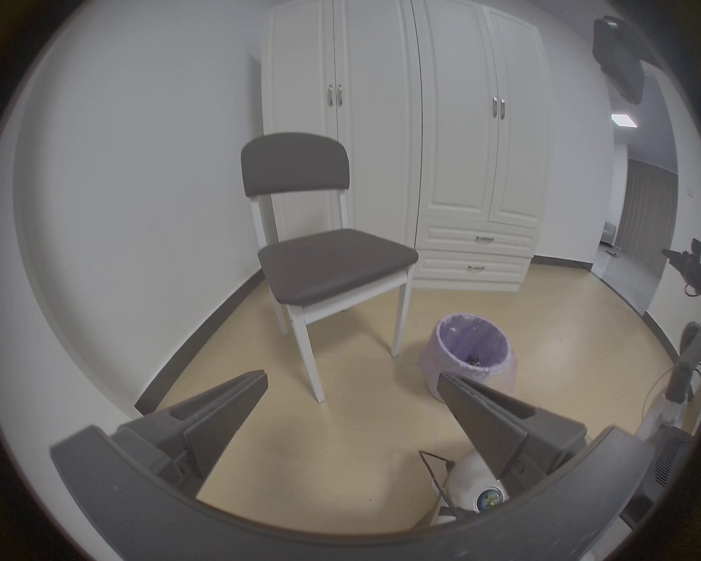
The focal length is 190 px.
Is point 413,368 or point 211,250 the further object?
point 211,250

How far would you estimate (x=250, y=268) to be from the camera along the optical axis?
1.159 m

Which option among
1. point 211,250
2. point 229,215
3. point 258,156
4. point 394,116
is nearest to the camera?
point 258,156

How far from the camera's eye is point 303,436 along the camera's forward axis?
0.456 metres

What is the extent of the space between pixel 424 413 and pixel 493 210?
1014 millimetres

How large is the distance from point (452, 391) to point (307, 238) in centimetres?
63.1

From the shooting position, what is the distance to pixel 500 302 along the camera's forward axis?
964 millimetres

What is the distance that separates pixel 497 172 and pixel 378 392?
1149 millimetres

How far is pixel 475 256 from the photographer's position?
97.0 centimetres

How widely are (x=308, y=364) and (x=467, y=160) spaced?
108.9cm

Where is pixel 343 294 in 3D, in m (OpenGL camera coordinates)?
(-0.016, -0.027, -0.416)

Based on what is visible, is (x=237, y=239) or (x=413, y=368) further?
(x=237, y=239)

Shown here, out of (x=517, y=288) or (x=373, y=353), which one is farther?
(x=517, y=288)

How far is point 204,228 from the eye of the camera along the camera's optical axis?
0.758m

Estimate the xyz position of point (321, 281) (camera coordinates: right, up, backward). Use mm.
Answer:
(-58, 0, -372)

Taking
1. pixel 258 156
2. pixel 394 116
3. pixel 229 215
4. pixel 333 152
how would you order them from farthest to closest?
pixel 229 215 > pixel 394 116 > pixel 333 152 > pixel 258 156

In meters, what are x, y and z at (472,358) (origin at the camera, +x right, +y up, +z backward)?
(0.373, -0.234, -0.493)

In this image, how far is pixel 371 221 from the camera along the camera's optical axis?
0.971 m

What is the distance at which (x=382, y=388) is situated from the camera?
0.598 meters

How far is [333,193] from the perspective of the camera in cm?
91.8

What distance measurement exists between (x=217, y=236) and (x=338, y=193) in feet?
2.196

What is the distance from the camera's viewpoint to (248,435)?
43.9cm

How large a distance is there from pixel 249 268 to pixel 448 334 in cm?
116.1
